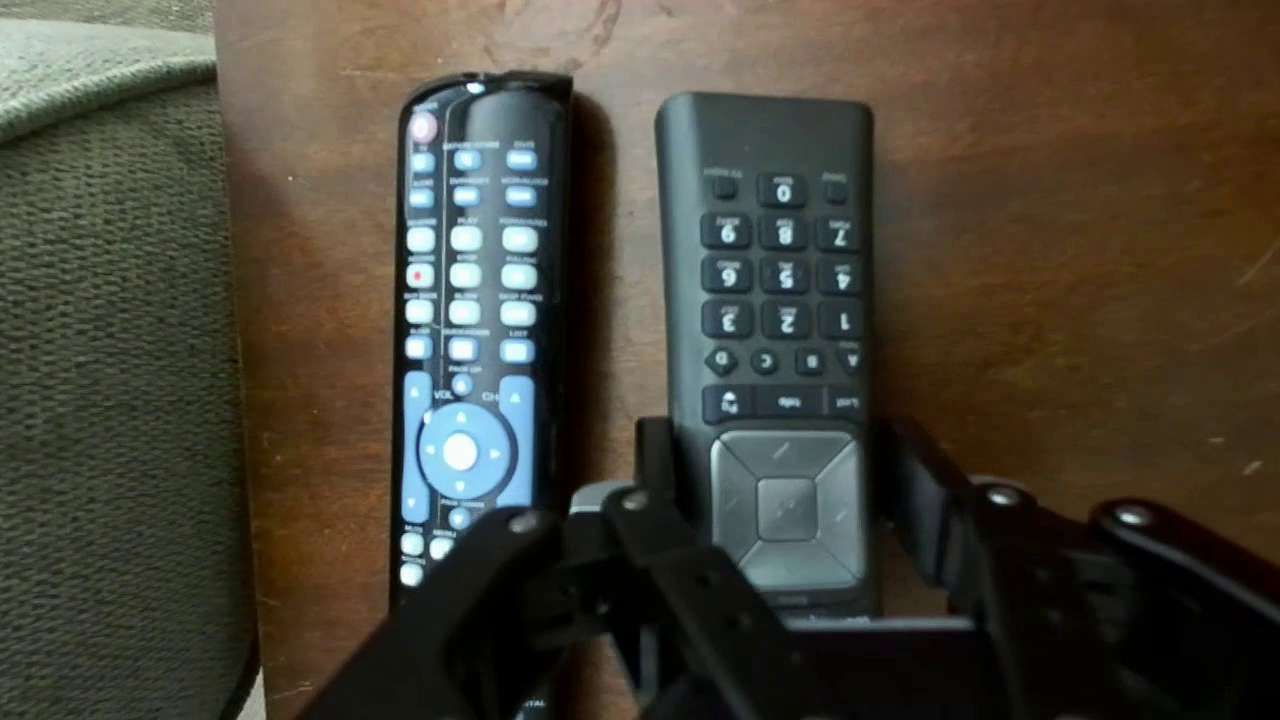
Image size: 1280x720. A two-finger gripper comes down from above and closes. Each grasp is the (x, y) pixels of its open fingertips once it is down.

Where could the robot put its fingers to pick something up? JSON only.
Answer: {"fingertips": [[373, 297], [637, 360]]}

